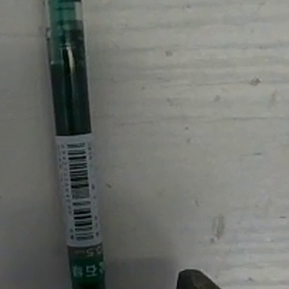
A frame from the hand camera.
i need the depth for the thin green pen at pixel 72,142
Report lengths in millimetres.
roughly 144 millimetres
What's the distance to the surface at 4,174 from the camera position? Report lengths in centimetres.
roughly 15.1 centimetres
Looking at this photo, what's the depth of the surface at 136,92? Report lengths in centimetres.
roughly 15.3 centimetres
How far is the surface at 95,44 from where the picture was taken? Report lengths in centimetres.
roughly 15.1 centimetres
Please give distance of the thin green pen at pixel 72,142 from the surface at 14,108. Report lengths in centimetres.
roughly 2.0 centimetres
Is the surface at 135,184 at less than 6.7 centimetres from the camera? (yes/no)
no
